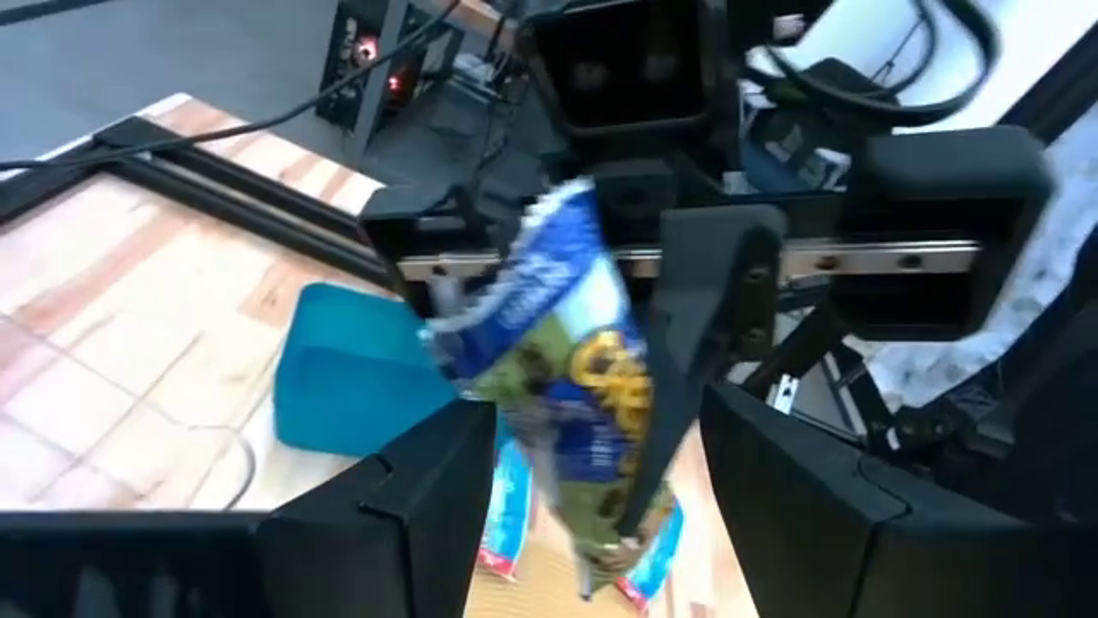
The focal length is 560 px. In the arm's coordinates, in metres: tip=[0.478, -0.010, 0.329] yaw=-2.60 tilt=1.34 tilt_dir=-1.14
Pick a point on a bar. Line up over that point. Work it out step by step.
Bar: pixel (558, 344)
Spot straight below the gripper: (604, 411)
Error right in the picture ≈ -0.017 m
Error up in the picture ≈ -0.004 m
Picture right, in the arm's axes = (cos(yaw), sin(yaw)) = (cos(-2.60), sin(-2.60)) = (-0.857, -0.516)
Picture up, in the arm's axes = (-sin(yaw), cos(yaw)) = (0.516, -0.857)
Move = error right * picture right + error up * picture up = -0.017 * (-0.857, -0.516) + (-0.004) * (0.516, -0.857) = (0.013, 0.012) m
Goal = tip + move = (0.478, -0.010) + (0.013, 0.012) = (0.491, 0.002) m
Distance to move = sqrt(0.013^2 + 0.012^2) = 0.018 m
Lined up before moving (within 0.02 m)? 0.018 < 0.02, so yes
